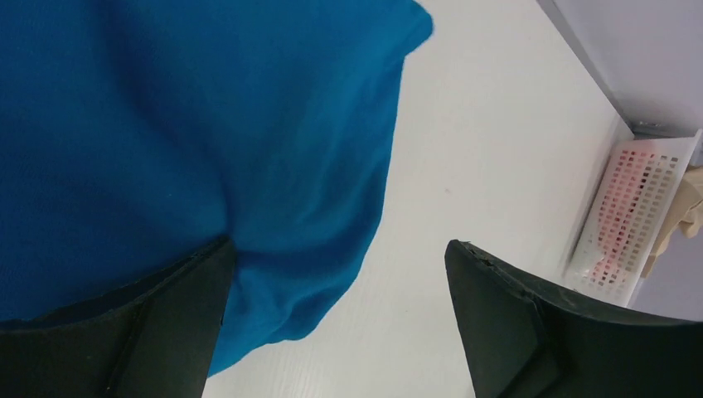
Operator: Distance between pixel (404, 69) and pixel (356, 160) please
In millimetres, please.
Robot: around 79 millimetres
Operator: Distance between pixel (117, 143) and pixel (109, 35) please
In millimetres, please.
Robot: around 33 millimetres
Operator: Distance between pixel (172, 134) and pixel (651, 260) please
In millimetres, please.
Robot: around 760 millimetres
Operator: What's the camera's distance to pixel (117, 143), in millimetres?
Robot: around 116 millimetres
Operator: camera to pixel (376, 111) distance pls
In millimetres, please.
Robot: around 192 millimetres
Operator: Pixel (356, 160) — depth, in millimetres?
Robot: around 189 millimetres
